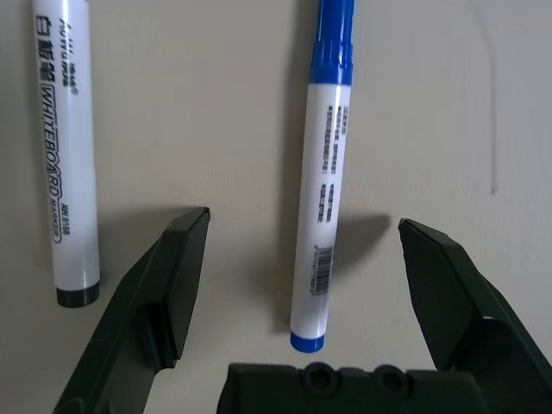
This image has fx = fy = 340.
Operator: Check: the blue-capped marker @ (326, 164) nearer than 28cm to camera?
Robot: yes
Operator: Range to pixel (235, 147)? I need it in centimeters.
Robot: 12.8cm
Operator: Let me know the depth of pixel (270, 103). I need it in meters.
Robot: 0.124m
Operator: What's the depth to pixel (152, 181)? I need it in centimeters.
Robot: 13.0cm
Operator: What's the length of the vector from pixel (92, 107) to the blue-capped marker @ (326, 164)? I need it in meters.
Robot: 0.086m
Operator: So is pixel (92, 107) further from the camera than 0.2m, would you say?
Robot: no
